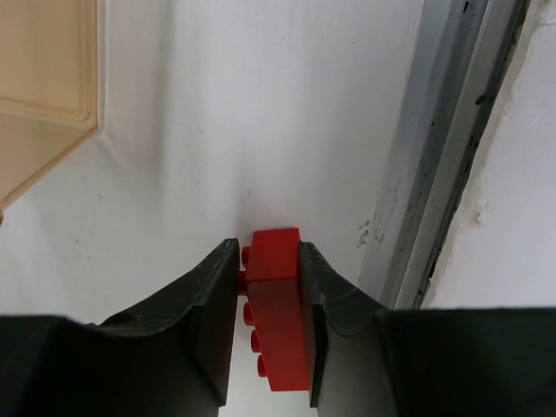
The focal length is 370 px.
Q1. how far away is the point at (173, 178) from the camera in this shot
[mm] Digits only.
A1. 145

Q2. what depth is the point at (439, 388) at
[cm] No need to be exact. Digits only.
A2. 3

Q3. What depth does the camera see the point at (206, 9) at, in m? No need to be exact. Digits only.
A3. 0.12

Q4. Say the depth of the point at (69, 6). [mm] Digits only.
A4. 116

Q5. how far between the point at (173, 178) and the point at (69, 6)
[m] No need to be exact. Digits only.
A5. 0.06

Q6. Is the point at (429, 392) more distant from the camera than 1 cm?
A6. yes

